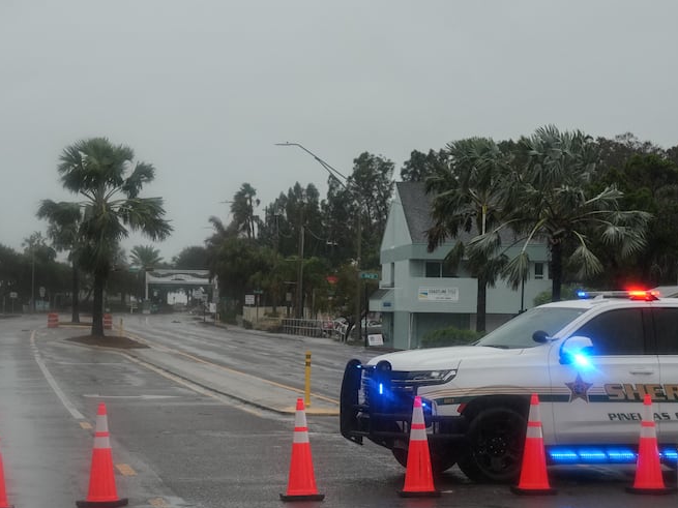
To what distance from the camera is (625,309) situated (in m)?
14.6

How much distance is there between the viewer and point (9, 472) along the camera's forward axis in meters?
15.0

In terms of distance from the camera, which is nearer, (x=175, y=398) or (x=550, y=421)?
(x=550, y=421)

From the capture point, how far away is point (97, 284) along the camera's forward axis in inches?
2548

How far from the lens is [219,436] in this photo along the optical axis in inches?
767

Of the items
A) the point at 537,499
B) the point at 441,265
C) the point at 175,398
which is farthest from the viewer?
the point at 441,265

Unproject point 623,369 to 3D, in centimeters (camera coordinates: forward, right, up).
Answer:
(1434, 295, -120)

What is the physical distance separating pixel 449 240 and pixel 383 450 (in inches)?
1900

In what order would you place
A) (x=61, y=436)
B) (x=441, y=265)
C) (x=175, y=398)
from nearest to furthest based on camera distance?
(x=61, y=436)
(x=175, y=398)
(x=441, y=265)

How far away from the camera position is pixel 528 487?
43.8 ft

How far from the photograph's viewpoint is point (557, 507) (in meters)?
12.6

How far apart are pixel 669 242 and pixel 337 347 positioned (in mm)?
16417

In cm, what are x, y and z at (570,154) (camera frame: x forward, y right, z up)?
(4327, 725, 311)

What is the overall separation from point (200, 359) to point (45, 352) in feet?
21.8

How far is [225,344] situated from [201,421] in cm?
4297

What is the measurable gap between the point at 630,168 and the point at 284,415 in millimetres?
53418

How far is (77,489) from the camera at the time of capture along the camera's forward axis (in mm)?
13653

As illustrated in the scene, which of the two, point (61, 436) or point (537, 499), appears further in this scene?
point (61, 436)

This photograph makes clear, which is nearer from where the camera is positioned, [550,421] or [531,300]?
[550,421]

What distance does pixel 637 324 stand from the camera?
1467 cm

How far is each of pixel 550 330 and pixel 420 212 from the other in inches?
2170

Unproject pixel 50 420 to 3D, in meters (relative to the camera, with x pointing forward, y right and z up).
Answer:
(22.02, -4.64, -2.68)

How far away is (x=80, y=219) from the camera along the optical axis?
65.5 meters
